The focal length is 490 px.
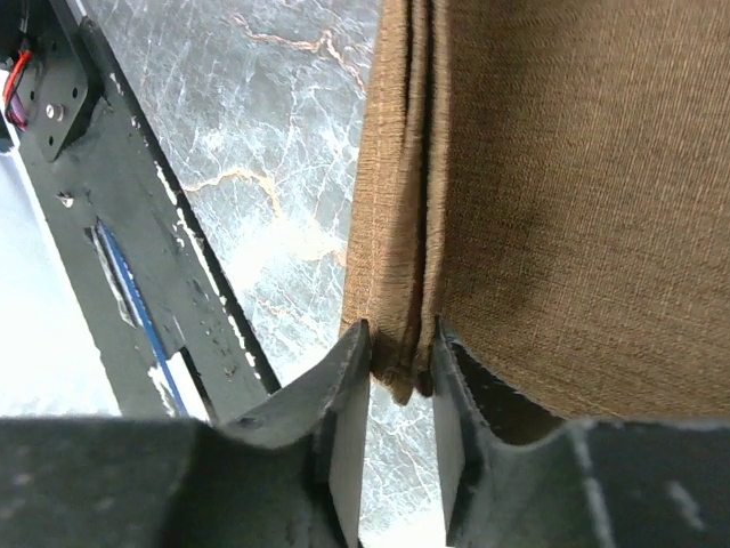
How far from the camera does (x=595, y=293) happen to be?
0.138m

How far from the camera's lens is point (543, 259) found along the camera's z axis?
0.145m

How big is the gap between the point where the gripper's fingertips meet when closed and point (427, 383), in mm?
18

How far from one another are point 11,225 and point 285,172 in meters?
0.279

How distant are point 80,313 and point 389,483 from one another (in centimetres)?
23.7

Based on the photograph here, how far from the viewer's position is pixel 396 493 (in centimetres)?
18.8

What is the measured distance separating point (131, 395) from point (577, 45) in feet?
0.931

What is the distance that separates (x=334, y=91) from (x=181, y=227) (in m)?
0.115

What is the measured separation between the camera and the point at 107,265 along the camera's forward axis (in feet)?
0.980

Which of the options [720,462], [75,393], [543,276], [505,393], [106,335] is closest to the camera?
[720,462]

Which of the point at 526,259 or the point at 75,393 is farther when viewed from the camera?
the point at 75,393

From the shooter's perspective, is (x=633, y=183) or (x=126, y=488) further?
(x=633, y=183)

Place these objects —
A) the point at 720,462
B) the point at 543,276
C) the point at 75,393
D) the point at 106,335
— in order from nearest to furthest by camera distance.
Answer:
the point at 720,462
the point at 543,276
the point at 106,335
the point at 75,393

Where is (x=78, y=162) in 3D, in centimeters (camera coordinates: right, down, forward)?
(-17.7, -6.9, 32.1)

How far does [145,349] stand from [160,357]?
0.51 inches

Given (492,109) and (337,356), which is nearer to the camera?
(337,356)

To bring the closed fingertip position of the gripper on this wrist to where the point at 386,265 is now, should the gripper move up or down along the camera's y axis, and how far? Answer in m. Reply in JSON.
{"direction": "up", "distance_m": 0.020}

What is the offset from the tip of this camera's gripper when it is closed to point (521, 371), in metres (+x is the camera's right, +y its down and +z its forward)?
(0.039, 0.014, 0.003)

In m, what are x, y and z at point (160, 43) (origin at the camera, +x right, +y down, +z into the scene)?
(-0.108, -0.122, 0.270)

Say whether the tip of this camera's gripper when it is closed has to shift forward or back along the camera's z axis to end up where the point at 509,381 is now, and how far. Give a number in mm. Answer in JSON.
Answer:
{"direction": "back", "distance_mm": 55}

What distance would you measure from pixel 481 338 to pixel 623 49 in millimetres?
93

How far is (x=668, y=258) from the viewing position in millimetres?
127

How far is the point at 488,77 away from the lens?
14.7 centimetres

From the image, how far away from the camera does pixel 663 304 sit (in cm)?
12.8

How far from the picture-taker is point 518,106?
0.477 ft

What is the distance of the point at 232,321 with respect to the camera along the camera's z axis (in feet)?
0.796

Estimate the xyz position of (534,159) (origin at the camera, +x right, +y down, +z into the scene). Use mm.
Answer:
(51, -34, 144)
